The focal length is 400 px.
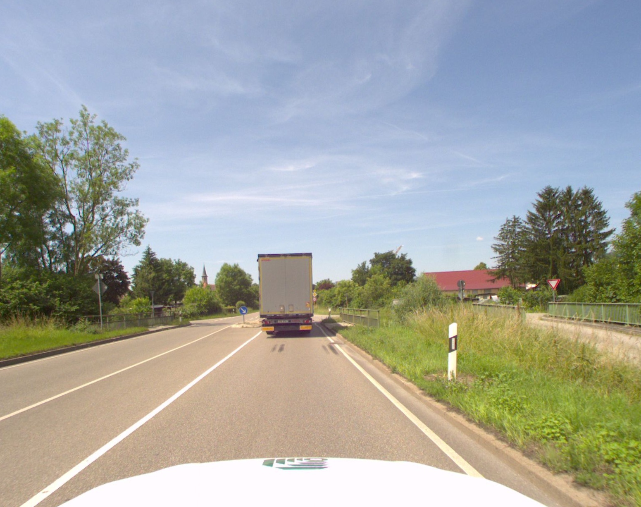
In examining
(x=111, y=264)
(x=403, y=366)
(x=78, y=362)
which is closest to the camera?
(x=403, y=366)

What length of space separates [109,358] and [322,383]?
7895 millimetres

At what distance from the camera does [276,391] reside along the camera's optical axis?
696 centimetres

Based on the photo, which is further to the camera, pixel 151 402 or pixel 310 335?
pixel 310 335

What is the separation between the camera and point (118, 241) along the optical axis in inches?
1317

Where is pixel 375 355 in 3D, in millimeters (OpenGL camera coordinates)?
(1404, -2661, -10438)

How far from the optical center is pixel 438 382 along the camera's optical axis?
6318 millimetres

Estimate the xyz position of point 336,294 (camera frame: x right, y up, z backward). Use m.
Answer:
(2.35, -6.74, -65.82)

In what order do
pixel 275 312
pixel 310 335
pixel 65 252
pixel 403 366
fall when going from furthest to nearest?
pixel 65 252 > pixel 310 335 > pixel 275 312 > pixel 403 366

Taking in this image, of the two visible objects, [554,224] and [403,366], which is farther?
[554,224]

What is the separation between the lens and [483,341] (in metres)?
10.6

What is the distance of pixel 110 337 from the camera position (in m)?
18.0

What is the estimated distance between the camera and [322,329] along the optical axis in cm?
2288

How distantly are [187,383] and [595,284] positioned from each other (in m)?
23.7

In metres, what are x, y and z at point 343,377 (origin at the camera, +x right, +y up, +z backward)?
(0.46, -2.62, -8.37)

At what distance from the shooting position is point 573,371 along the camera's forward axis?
714 cm

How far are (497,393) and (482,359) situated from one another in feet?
9.44

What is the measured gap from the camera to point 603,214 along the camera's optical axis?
8071cm

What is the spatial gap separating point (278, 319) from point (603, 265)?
18.0m

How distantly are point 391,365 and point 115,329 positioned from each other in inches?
708

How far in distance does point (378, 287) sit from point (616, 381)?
5069 cm

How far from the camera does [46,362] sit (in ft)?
37.2
